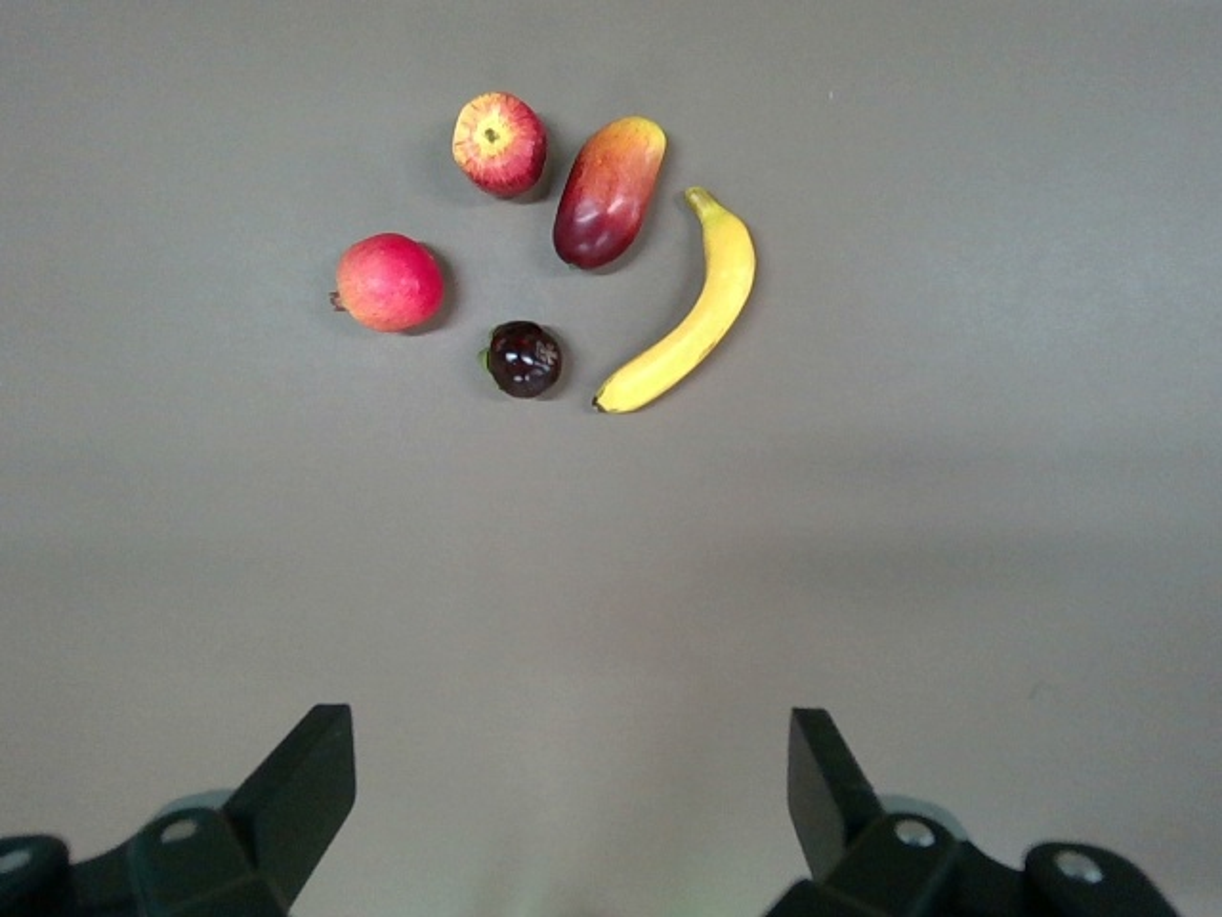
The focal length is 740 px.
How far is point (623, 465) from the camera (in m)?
0.632
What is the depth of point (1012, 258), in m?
0.589
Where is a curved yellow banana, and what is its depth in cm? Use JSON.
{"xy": [652, 373], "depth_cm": 58.4}
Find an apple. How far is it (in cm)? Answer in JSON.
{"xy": [499, 132], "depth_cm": 53.8}
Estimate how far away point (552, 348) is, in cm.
58.2
